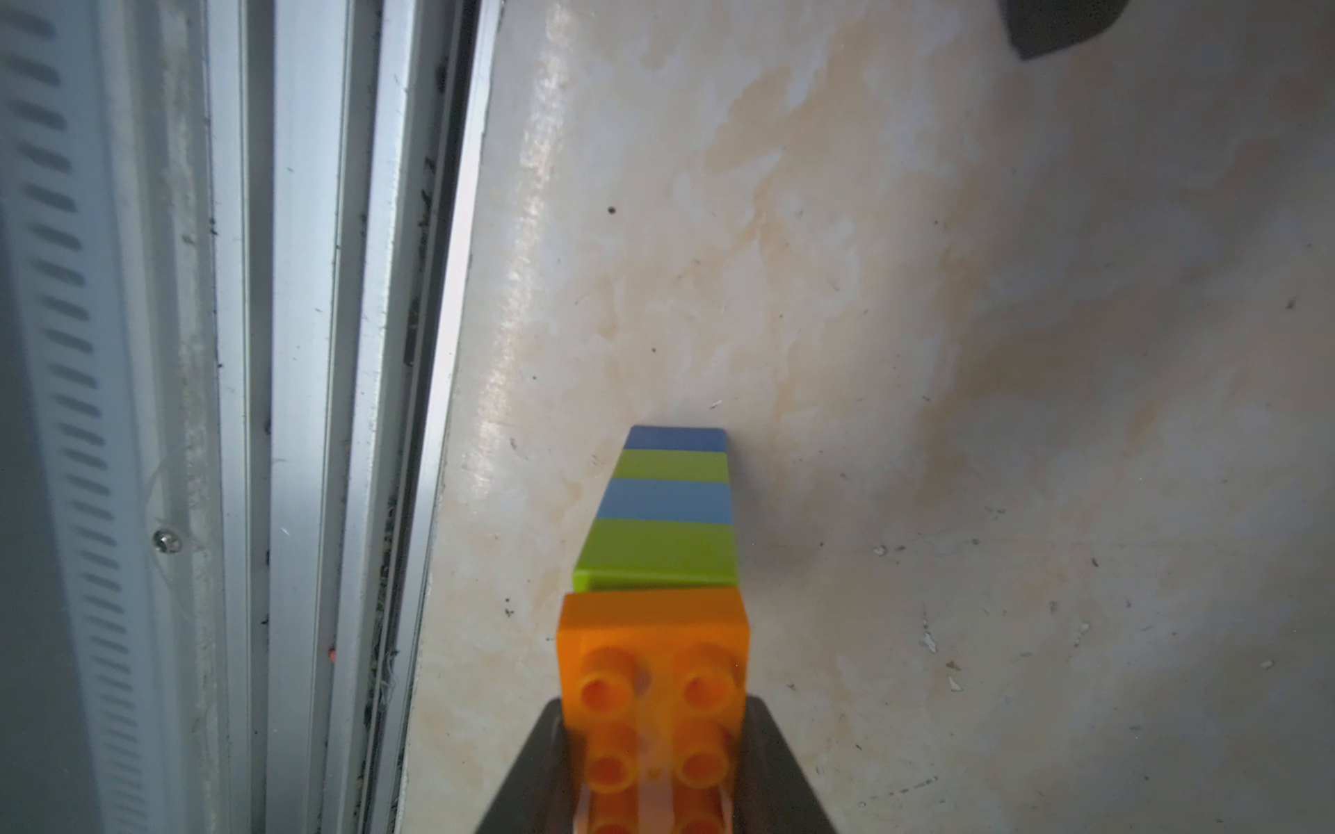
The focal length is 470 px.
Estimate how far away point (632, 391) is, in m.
0.156
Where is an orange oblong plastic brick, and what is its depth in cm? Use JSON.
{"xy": [651, 650], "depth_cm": 7.2}
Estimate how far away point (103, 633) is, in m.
0.207
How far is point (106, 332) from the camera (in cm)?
15.9
